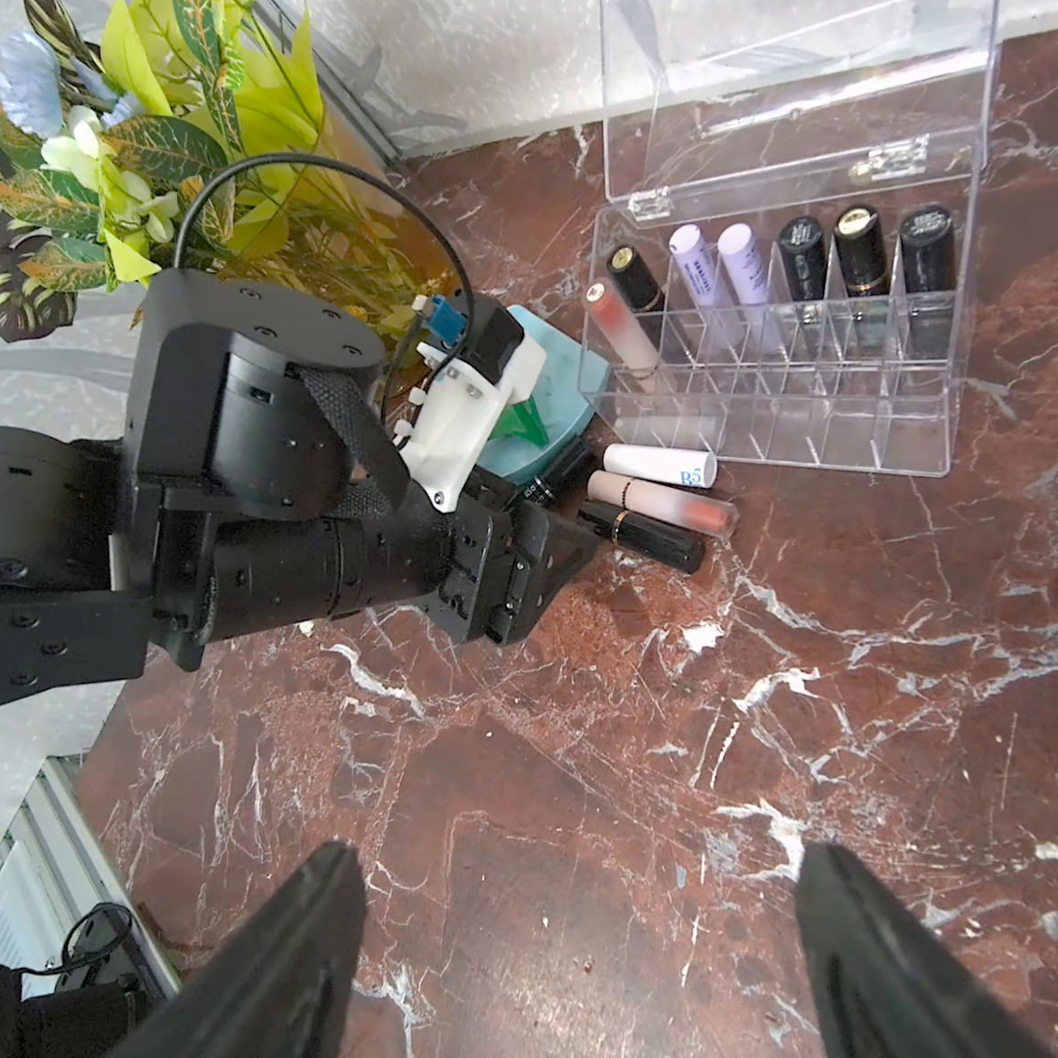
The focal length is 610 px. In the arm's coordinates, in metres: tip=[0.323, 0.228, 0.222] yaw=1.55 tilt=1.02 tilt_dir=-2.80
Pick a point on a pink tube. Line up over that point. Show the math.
Pink tube: pixel (701, 513)
Where the gripper would land: (832, 856)
Offset right in the image ≈ -0.038 m
Offset up in the image ≈ 0.154 m
Image right, in the arm's axes = (cos(yaw), sin(yaw)) = (cos(1.55), sin(1.55)) = (0.021, 1.000)
Image up, in the arm's axes = (-sin(yaw), cos(yaw)) = (-1.000, 0.021)
Move = offset right × image right + offset up × image up = -0.038 × (0.021, 1.000) + 0.154 × (-1.000, 0.021) = (-0.155, -0.035) m
Goal = tip + move = (0.323, 0.228) + (-0.155, -0.035) = (0.168, 0.193) m
Distance to move = √((-0.155)² + (-0.035)²) = 0.159 m
Lined up before moving (within 0.02 m)? 0.159 ≥ 0.02, so no
